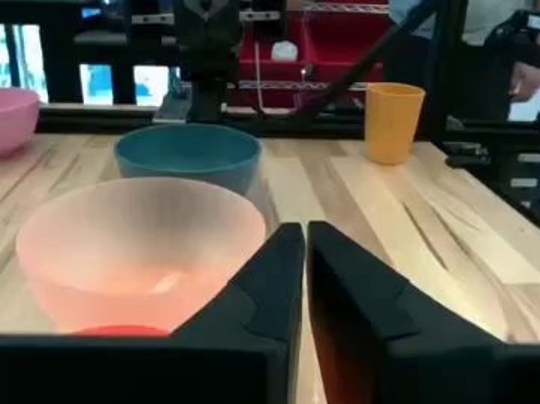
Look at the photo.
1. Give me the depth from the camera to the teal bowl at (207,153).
About 55.1 centimetres.
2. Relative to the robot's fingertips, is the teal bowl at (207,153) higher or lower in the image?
Higher.
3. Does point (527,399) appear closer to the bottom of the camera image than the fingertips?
Yes.
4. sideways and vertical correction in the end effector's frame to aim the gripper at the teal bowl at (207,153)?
Left: 6.6 centimetres / down: 12.0 centimetres.
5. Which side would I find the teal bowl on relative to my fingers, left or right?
Left.
